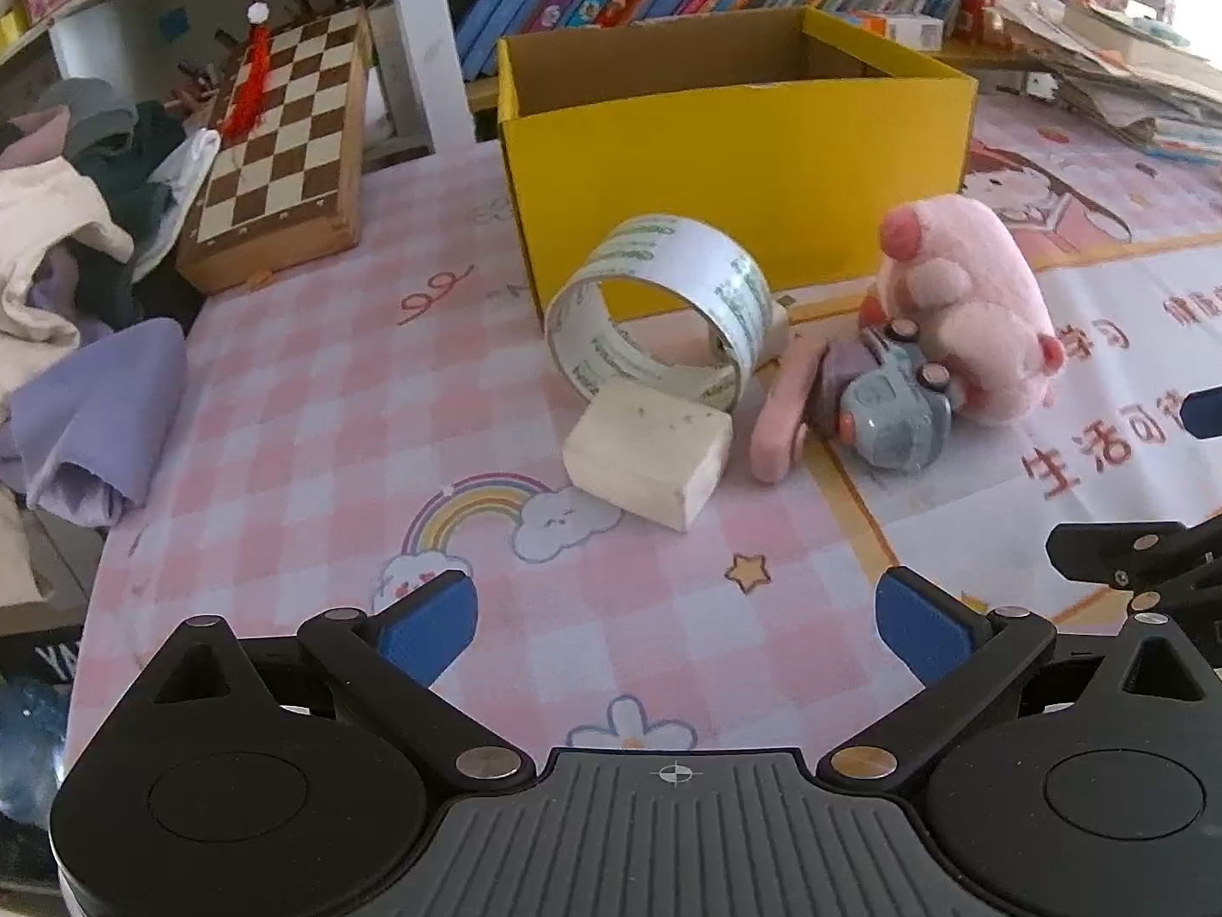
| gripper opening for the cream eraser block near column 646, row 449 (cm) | 6 |
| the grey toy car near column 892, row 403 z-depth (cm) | 23 |
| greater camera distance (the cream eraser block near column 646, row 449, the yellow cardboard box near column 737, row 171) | yellow cardboard box |
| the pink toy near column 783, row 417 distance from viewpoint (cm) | 24 |
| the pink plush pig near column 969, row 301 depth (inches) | 9 |
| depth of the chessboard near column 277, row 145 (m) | 0.39 |
